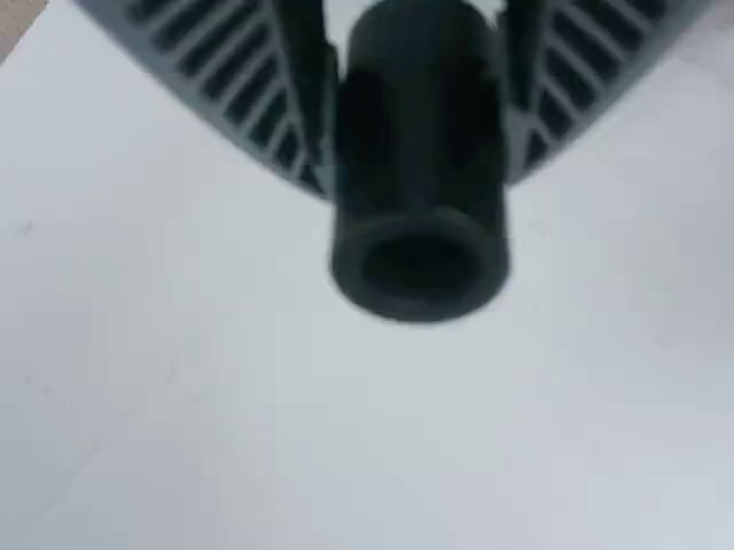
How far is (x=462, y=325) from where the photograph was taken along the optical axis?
27.3 centimetres

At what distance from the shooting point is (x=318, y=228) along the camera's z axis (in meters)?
0.259

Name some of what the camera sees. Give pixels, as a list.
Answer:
- white sheet (173, 401)
- black sleeve (419, 264)
